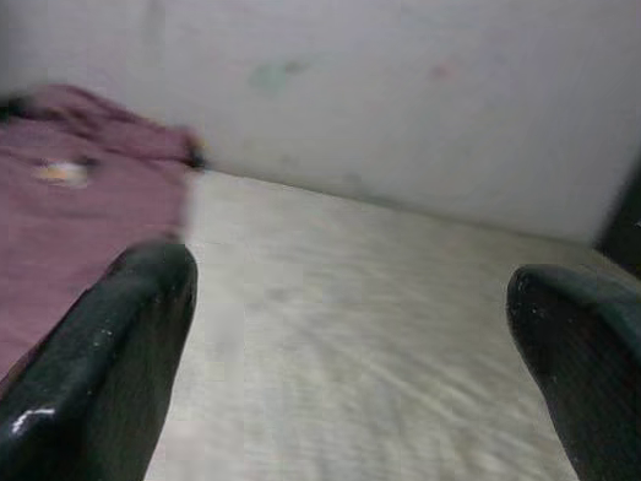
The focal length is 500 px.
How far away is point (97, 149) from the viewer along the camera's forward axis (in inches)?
42.04

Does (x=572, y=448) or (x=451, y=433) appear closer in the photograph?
(x=572, y=448)

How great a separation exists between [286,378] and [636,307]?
629 mm

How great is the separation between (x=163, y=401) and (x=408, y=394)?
667 mm

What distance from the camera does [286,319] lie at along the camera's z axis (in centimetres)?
79.2

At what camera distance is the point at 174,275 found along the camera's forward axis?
8.6 centimetres

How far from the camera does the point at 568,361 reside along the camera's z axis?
8.2 cm

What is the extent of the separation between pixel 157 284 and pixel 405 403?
664 mm

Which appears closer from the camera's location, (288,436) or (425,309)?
(288,436)

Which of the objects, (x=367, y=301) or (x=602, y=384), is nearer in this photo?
(x=602, y=384)

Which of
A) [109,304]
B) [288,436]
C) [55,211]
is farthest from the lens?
[55,211]

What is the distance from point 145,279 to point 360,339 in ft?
2.43

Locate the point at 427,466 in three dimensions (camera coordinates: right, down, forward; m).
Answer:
(0.128, 0.272, 0.596)

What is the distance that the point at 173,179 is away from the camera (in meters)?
1.07

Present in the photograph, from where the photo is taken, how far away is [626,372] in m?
0.07

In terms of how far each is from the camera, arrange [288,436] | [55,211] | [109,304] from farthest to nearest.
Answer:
[55,211] > [288,436] > [109,304]

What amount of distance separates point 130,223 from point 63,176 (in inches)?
7.48

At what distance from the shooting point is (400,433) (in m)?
0.63

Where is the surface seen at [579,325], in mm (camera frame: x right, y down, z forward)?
(42, 14, 79)

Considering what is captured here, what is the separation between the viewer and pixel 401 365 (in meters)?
0.77

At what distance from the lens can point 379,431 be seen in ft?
2.06

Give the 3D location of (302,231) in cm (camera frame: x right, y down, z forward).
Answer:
(-4.1, -2.0, 109.9)
